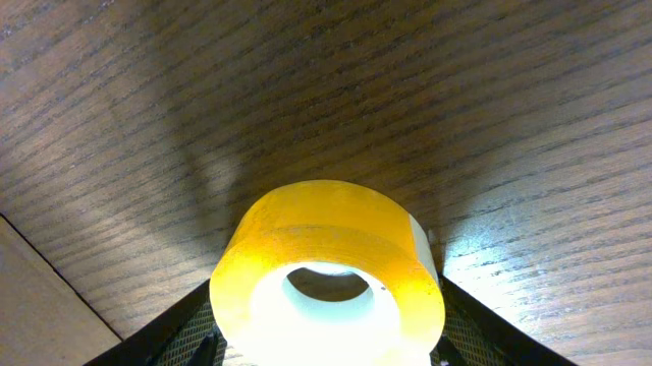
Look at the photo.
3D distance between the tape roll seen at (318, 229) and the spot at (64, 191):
7.7 centimetres
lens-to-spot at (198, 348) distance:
7.9 centimetres
